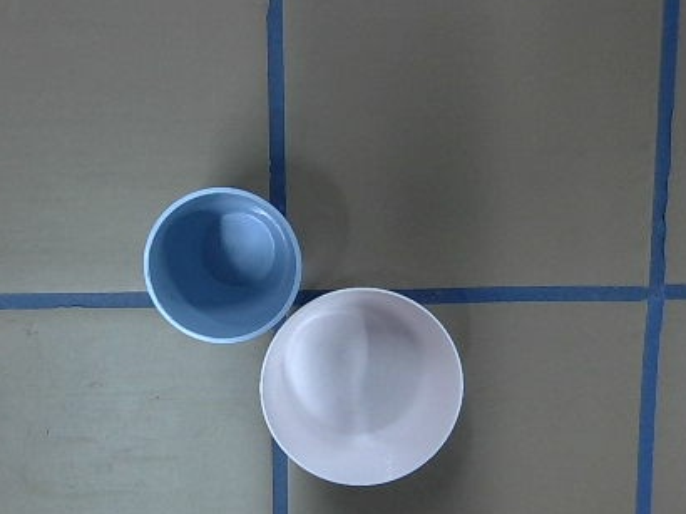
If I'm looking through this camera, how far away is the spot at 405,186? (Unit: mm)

490

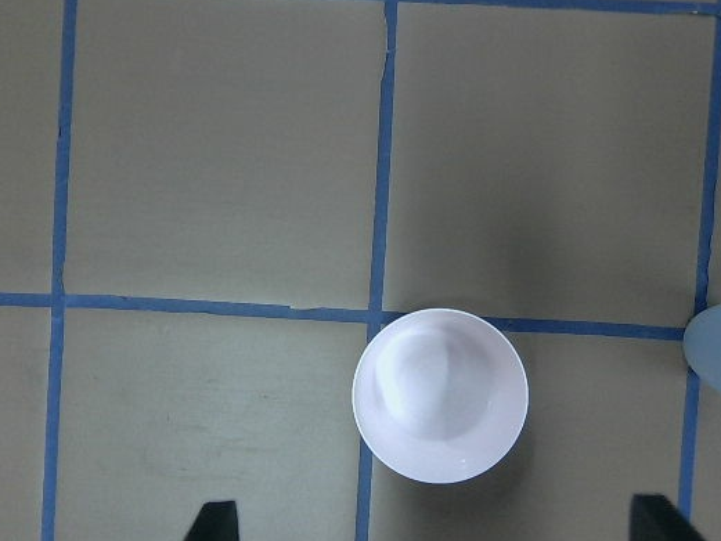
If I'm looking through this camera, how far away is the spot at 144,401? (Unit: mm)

488

